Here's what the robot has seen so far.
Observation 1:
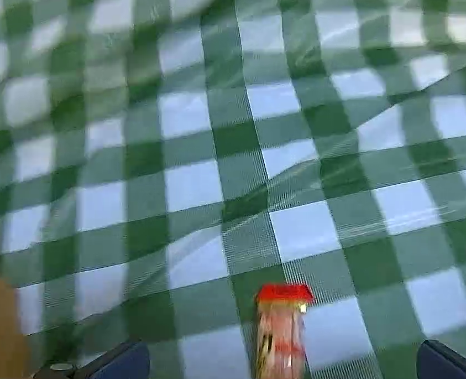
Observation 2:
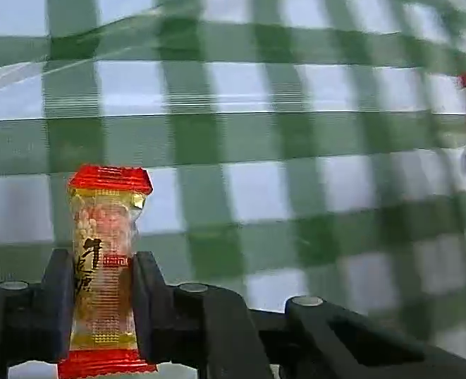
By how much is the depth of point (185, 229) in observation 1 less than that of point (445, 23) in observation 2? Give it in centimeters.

15.5 cm

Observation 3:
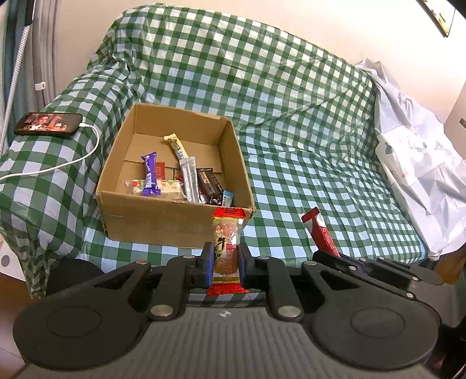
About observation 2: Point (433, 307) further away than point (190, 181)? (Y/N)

Y

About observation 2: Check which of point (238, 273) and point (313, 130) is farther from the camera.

Point (313, 130)

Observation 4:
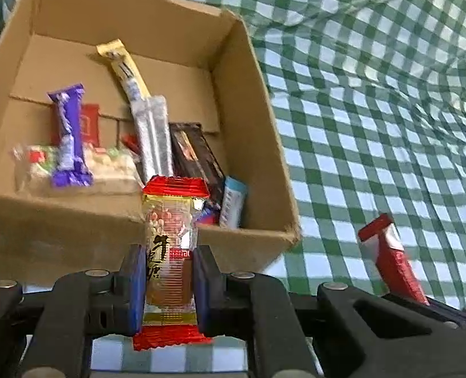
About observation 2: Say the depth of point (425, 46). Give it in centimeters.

36.1 cm

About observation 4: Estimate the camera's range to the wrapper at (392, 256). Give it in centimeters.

22.8 cm

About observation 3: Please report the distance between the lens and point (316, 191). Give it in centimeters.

69.9 cm

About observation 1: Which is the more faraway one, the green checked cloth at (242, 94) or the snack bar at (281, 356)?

The green checked cloth

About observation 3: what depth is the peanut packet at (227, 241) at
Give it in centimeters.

14.5 cm

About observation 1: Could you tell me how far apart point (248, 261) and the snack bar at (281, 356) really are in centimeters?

5.5 cm

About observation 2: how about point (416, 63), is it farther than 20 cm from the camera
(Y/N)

Y

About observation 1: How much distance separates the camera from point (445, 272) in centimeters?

19.1 cm

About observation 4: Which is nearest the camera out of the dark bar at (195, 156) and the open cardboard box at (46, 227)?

The open cardboard box

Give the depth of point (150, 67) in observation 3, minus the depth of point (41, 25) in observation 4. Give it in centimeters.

14.9 cm

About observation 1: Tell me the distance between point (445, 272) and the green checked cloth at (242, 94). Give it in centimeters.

17.5 cm

